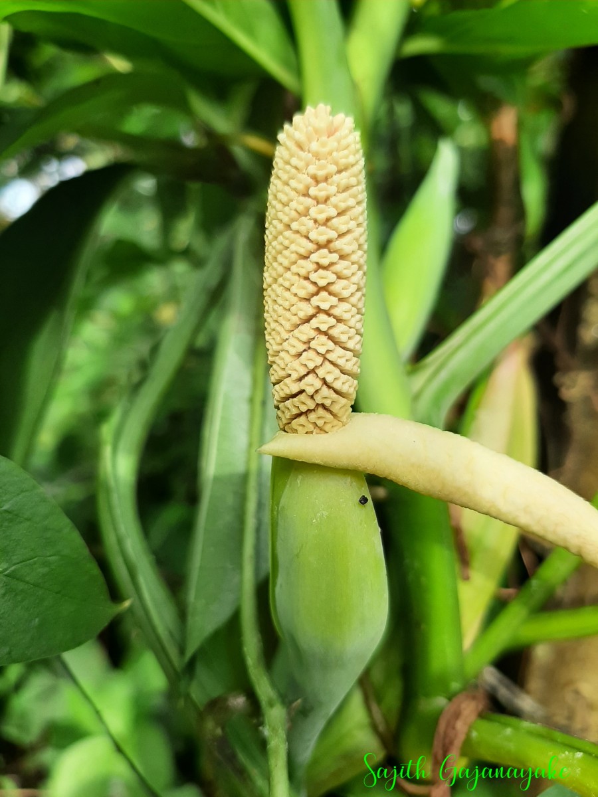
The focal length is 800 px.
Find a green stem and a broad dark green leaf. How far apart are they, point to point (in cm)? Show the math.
Green stem: at (521, 610), depth ≈ 19.1 cm
Broad dark green leaf: at (226, 455), depth ≈ 20.9 cm
Gap across the image ≈ 8.1 cm
Depth gap = 20.9 − 19.1 = 1.8 cm
Straight-line distance = √(gap across the image² + depth gap²) = √(8.1² + 1.8²) = 8.3 cm
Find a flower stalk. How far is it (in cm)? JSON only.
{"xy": [321, 406], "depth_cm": 15.1}
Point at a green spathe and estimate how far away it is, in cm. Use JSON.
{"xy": [325, 588], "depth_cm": 15.1}
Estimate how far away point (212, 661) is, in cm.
19.5
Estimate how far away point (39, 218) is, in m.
0.240
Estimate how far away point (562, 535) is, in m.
0.147
